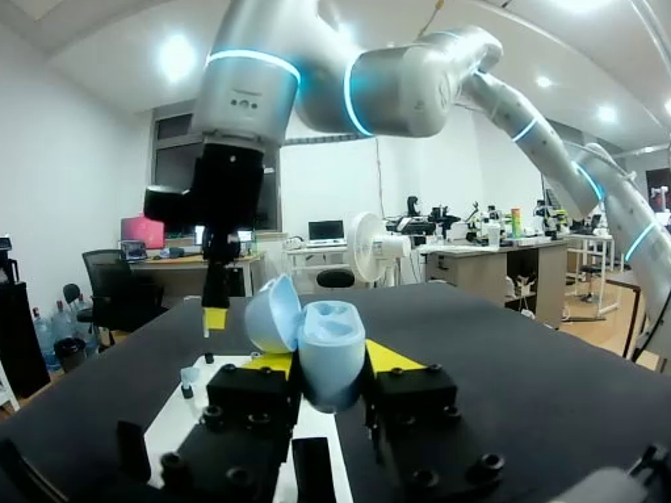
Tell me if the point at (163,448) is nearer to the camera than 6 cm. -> no
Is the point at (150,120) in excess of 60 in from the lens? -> yes
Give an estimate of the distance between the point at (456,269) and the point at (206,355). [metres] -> ~1.462 m
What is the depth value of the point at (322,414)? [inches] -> ~8.1 in
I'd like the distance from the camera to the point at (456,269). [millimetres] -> ~1485 mm
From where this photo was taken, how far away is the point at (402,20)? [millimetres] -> ~1522 mm
